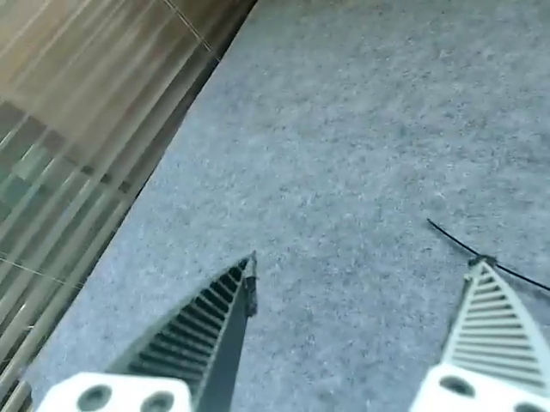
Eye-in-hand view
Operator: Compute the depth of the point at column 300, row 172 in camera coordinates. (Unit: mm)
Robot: 304 mm
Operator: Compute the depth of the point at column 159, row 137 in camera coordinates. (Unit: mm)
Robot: 489 mm
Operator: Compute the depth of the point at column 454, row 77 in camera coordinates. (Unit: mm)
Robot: 261 mm
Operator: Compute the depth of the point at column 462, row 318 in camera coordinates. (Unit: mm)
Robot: 93 mm
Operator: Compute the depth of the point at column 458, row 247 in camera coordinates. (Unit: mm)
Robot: 208 mm
